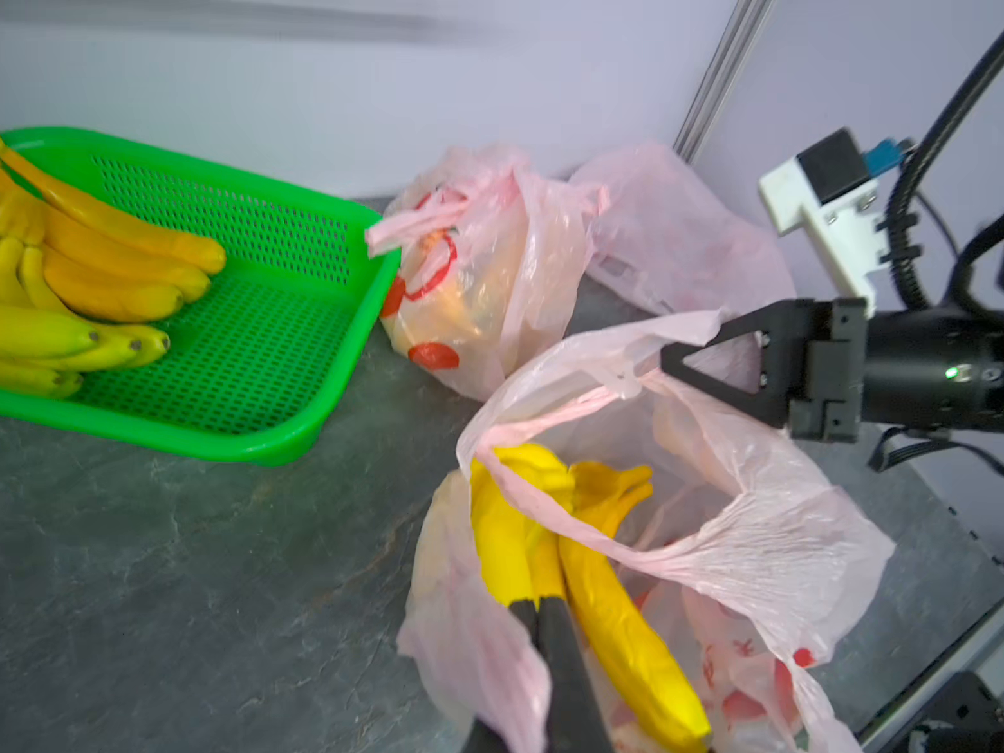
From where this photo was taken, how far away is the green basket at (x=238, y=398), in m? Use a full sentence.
The depth of the green basket at (x=238, y=398) is 0.396 meters.

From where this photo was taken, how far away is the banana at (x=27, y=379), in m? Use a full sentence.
The depth of the banana at (x=27, y=379) is 0.314 meters.

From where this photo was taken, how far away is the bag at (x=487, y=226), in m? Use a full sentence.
The depth of the bag at (x=487, y=226) is 0.404 meters.

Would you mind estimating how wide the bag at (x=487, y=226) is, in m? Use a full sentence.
The estimated width of the bag at (x=487, y=226) is 0.191 meters.

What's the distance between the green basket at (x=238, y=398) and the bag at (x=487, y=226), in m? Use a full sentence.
Measured in 3D, the distance from the green basket at (x=238, y=398) to the bag at (x=487, y=226) is 0.272 meters.

